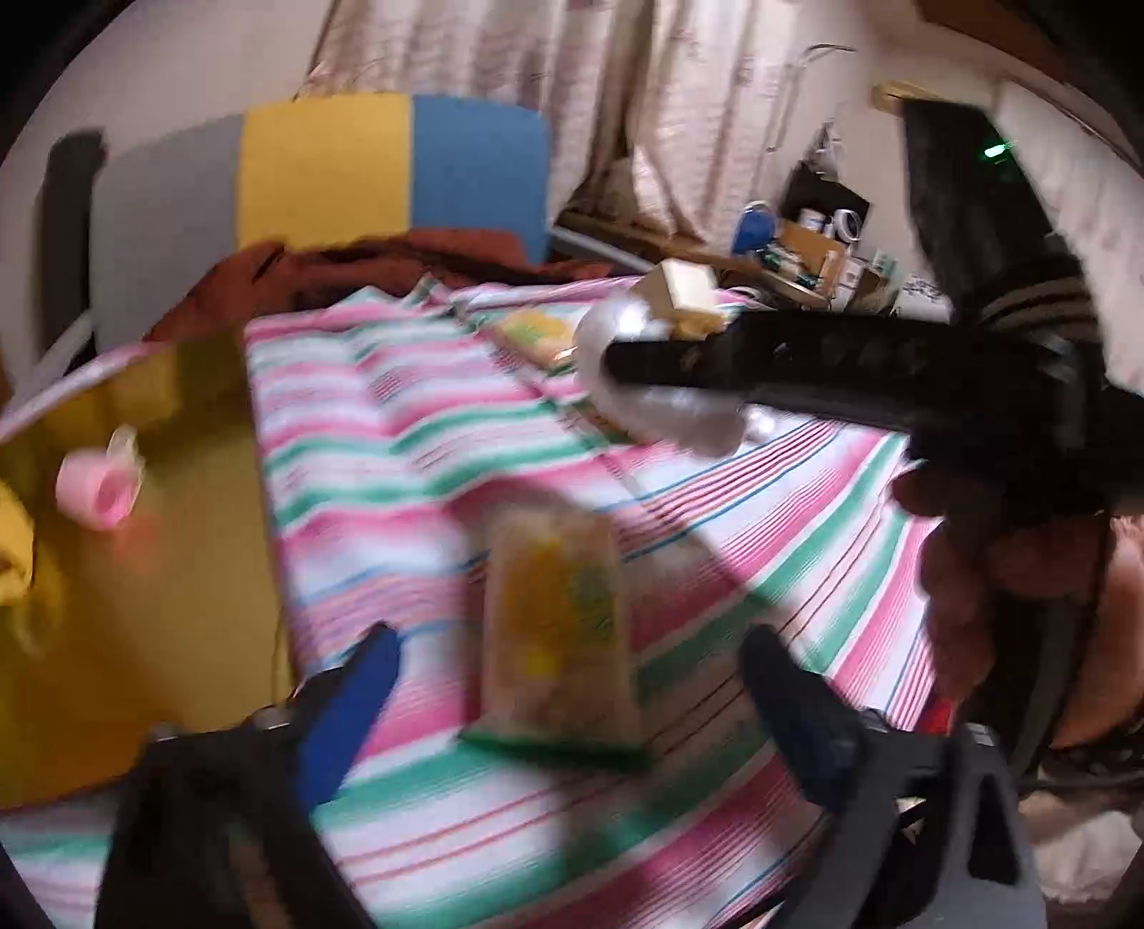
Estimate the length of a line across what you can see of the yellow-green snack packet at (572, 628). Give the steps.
Actual span ≈ 5.3 cm
Edge pixels: (481, 620), (628, 634)
Apparent span = sqrt((628 - 481)^2 + (634 - 620)^2) = 148 px
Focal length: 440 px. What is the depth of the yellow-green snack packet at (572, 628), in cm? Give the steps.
Distance = focal length * actual span / apparent span = 440 * 5.3 / 148 = 15.8 cm
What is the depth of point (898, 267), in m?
2.00
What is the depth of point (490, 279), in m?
0.55
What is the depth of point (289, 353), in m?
0.30
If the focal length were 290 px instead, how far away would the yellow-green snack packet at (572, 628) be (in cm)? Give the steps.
Distance = focal length * actual span / apparent span = 290 * 5.3 / 148 = 10.4 cm
